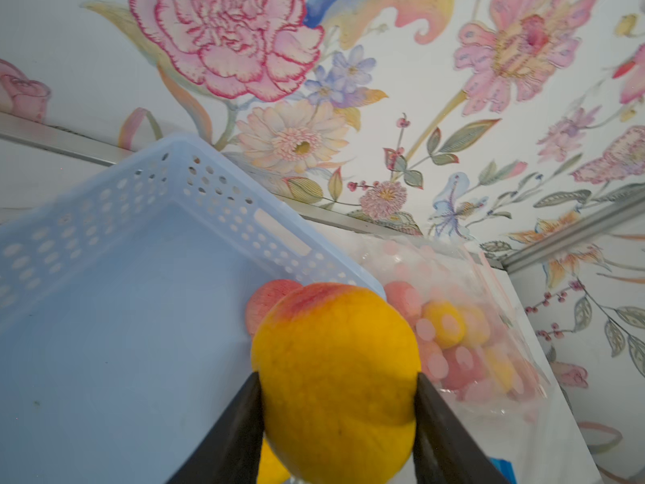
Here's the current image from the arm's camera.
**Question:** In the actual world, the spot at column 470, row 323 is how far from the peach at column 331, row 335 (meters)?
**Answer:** About 0.351 meters.

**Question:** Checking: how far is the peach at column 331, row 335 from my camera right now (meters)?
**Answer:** About 0.082 meters.

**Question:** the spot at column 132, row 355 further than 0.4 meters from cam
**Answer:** No.

